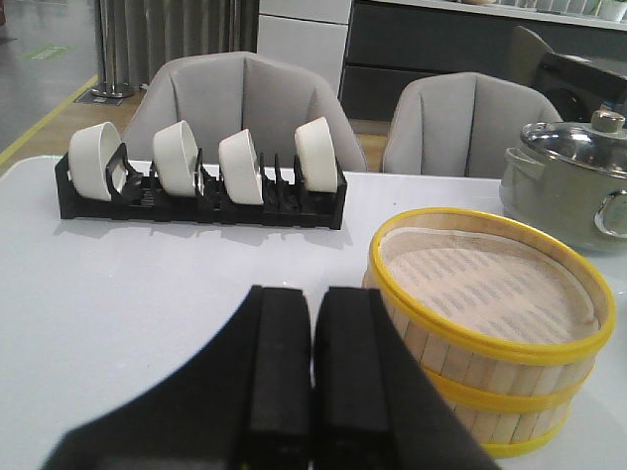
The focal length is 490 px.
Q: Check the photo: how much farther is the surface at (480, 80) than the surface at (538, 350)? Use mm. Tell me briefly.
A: Looks like 772 millimeters.
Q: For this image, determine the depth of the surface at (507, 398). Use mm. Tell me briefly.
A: 391 millimeters or so.
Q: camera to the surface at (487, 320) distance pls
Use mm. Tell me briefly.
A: Roughly 441 millimeters.
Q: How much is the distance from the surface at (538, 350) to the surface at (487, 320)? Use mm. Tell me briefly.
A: 81 millimeters
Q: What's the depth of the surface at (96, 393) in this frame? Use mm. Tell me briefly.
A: Roughly 444 millimeters.
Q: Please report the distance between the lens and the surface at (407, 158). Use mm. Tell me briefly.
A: The surface at (407, 158) sits about 1039 millimeters away.
